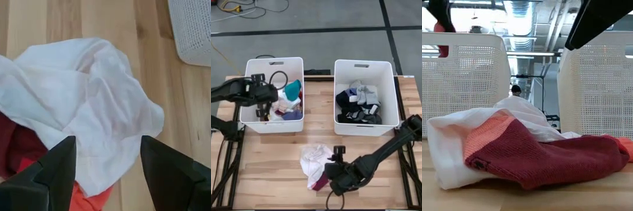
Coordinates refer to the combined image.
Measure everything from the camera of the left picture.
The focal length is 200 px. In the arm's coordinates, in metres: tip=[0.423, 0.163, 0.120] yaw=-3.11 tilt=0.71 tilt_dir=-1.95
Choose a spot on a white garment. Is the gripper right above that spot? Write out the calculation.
White garment: at (74, 86)
Going straight down, the gripper lands at: (62, 156)
Gap right in the image ≈ 0.006 m
Gap up in the image ≈ 0.076 m
Image right, in the arm's axes = (cos(yaw), sin(yaw)) = (cos(-3.11), sin(-3.11)) = (-1.000, -0.032)
Image up, in the arm's axes = (-sin(yaw), cos(yaw)) = (0.032, -1.000)
Move = gap right × image right + gap up × image up = 0.006 × (-1.000, -0.032) + 0.076 × (0.032, -1.000) = (-0.004, -0.076) m
Goal = tip + move = (0.423, 0.163) + (-0.004, -0.076) = (0.419, 0.087) m
Distance to move = √((-0.004)² + (-0.076)²) = 0.076 m
Lined up (within 0.02 m)? 0.076 ≥ 0.02, so no
